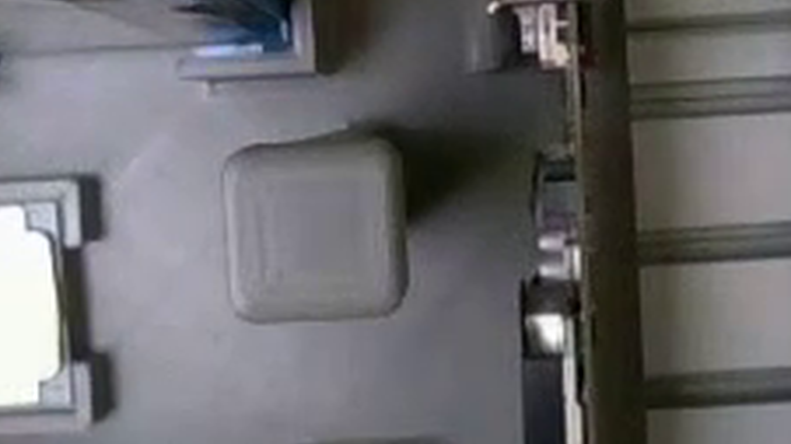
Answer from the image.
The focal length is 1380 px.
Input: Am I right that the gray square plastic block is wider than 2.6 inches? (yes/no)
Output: no
